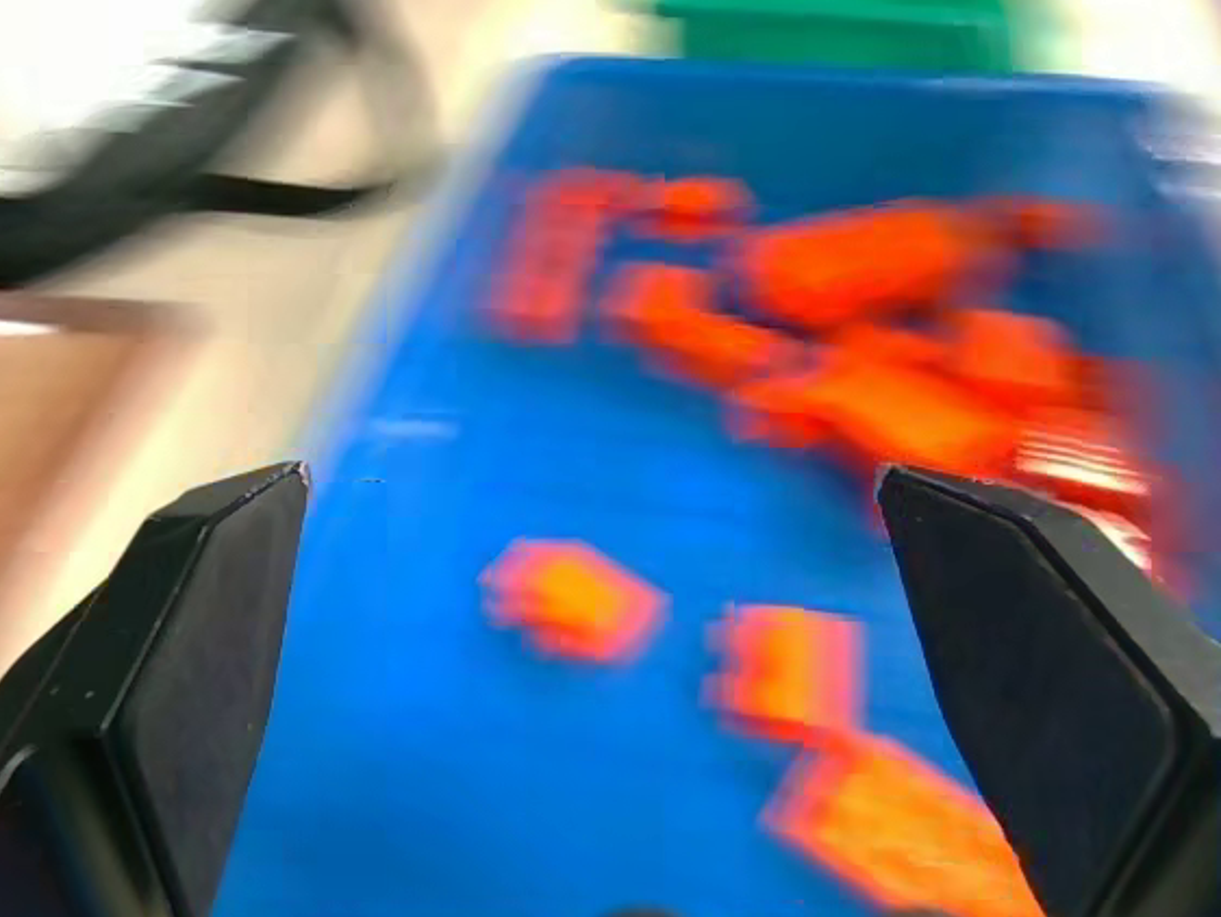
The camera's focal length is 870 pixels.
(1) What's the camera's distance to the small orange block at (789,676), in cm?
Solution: Approximately 20.4 cm
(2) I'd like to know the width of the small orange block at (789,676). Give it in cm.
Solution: Approximately 3.3 cm
